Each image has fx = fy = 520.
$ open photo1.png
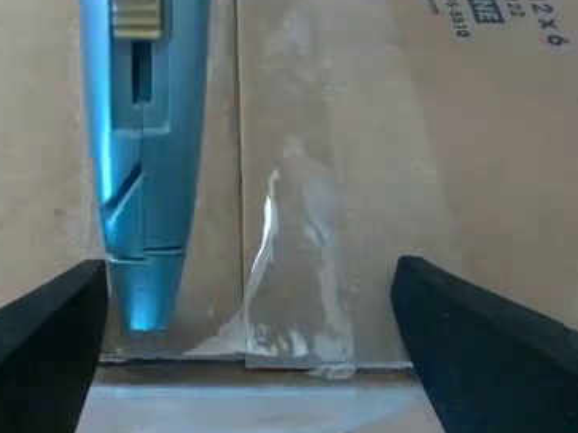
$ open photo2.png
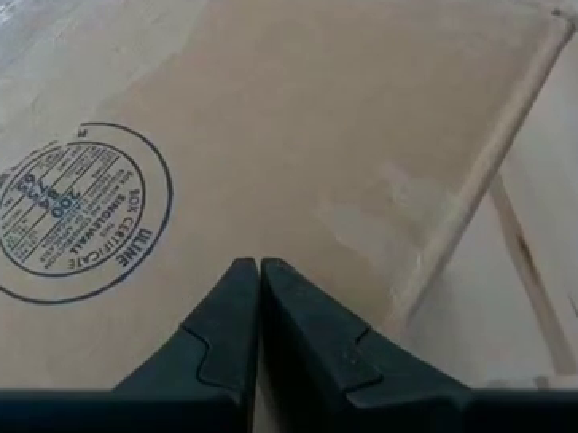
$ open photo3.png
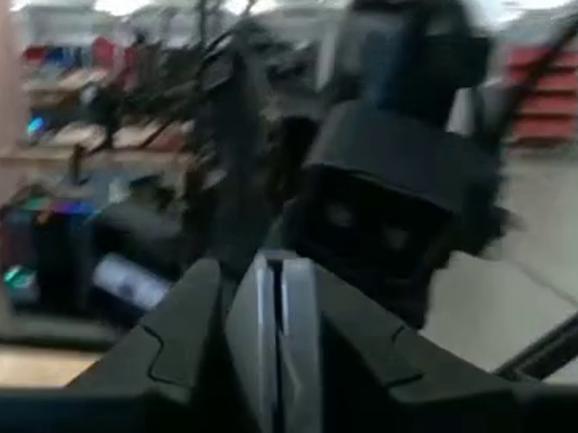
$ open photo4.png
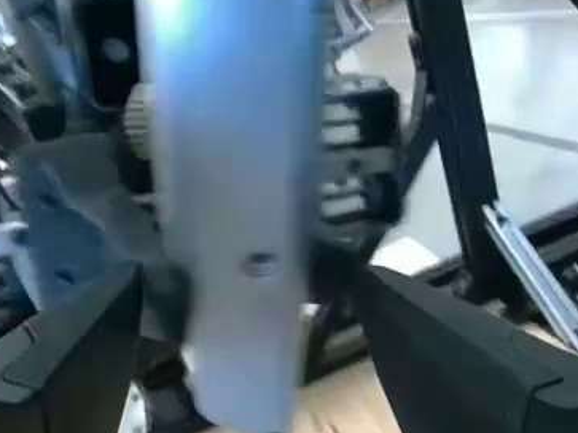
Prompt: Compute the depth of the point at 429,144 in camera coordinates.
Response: 19.4 in

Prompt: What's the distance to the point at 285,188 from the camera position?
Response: 4.0 in

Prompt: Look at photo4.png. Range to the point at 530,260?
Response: 20.9 in

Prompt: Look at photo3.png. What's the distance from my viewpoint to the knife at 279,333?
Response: 2.8 in

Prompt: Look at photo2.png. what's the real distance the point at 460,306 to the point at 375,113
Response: 6.7 in

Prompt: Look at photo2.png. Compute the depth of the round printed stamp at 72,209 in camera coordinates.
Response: 4.9 in

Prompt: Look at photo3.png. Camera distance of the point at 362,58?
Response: 8.2 in

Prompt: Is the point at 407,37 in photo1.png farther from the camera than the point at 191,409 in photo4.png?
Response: nope

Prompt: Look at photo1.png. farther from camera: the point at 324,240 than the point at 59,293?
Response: yep

